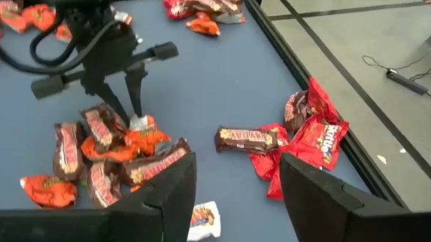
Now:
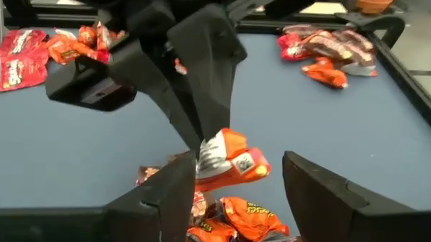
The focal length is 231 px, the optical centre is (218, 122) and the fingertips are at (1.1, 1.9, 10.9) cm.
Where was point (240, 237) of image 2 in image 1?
[141, 151]
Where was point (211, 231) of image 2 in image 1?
[120, 152]
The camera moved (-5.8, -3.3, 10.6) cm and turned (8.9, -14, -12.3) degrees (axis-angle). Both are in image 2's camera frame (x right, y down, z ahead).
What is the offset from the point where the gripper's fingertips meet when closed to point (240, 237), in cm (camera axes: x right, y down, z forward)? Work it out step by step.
In image 1: (141, 151)
Lens distortion: small
Corrected for the turn = (141, 151) rotated by (-8.9, 14, 12.3) degrees = (191, 175)
Disparity in y = 175 - 237 = -62 px
Pixels from centre = 175 - 122 = 53 px
Depth = (focal length · move down - pixels from centre · move ahead) / disparity = (231 · (-3.3) - 53 · 10.6) / (-62) = (-762.3 - 561.8) / (-62) = -1324.1 / (-62) = 21.4 cm
Right of the camera = (x - centre x) · depth / focal length = (240 - 218) · 21.4 / 231 = 2.0 cm
Down from the camera = (y - centre y) · depth / focal length = (237 - 122) · 21.4 / 231 = 10.7 cm
From the fingertips = (right, down, depth) - fingertips = (2.0, 10.7, 21.4) - (1.1, 1.9, 10.9) = (0.9, 8.8, 10.5) cm
Between the fingers? no
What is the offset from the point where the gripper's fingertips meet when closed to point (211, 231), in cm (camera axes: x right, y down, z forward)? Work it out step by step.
In image 1: (120, 152)
Lens distortion: small
Corrected for the turn = (120, 152) rotated by (-8.9, 14, 12.3) degrees = (172, 171)
Disparity in y = 171 - 231 = -60 px
Pixels from centre = 171 - 122 = 49 px
Depth = (focal length · move down - pixels from centre · move ahead) / disparity = (231 · (-3.3) - 49 · 10.6) / (-60) = (-762.3 - 519.4) / (-60) = -1281.7 / (-60) = 21.4 cm
Right of the camera ≈ -0.6 cm
Down from the camera ≈ 10.2 cm
From the fingertips = (right, down, depth) - fingertips = (-0.6, 10.2, 21.4) - (1.1, 1.9, 10.9) = (-1.7, 8.3, 10.5) cm
Between the fingers? no
